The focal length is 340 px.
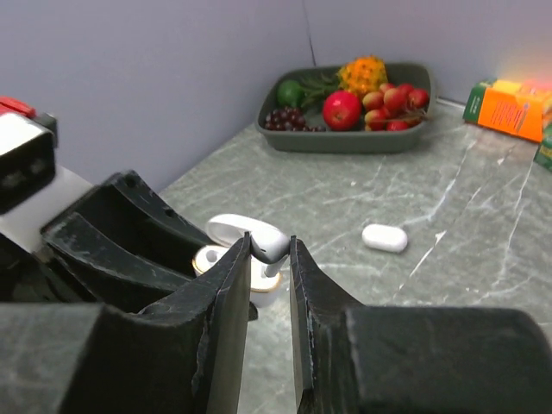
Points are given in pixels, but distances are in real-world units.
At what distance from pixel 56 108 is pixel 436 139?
26.93 inches

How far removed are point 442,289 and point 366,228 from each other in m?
0.136

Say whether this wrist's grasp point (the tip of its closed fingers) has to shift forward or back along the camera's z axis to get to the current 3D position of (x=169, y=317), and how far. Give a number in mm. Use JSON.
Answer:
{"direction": "back", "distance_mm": 82}

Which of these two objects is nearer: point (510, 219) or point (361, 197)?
point (510, 219)

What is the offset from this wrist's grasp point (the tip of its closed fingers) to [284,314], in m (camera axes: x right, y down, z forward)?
(0.008, 0.139, 0.339)

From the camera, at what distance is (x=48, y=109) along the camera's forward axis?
1.825 feet

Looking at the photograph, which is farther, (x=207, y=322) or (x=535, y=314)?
(x=535, y=314)

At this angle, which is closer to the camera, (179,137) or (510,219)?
(510,219)

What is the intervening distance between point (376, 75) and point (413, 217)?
32.3 centimetres

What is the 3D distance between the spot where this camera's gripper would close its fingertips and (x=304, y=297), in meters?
0.065

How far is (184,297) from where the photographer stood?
3.32 inches

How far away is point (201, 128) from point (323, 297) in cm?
74.8

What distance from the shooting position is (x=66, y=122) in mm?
583

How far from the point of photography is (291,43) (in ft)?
2.802

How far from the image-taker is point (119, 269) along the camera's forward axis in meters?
0.190

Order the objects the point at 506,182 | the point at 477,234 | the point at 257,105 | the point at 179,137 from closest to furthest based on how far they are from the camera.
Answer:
the point at 477,234 < the point at 506,182 < the point at 179,137 < the point at 257,105

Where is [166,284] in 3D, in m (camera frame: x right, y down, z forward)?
(-0.067, 0.046, 0.195)

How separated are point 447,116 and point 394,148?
0.512ft

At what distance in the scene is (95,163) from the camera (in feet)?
2.119

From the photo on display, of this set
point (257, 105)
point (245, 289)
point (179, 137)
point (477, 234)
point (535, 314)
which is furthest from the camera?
point (257, 105)

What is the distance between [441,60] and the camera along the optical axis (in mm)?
699

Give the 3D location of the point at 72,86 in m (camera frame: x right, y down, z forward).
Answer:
(-0.355, -0.199, 0.566)

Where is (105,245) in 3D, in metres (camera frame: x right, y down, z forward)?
(-0.101, 0.023, 0.193)

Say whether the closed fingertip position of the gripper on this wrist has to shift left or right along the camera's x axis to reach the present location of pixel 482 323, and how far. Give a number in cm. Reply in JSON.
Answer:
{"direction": "right", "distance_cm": 2.5}

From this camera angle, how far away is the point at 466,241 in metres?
0.499

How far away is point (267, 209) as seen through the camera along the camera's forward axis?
24.79 inches

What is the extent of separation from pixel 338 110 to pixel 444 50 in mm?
249
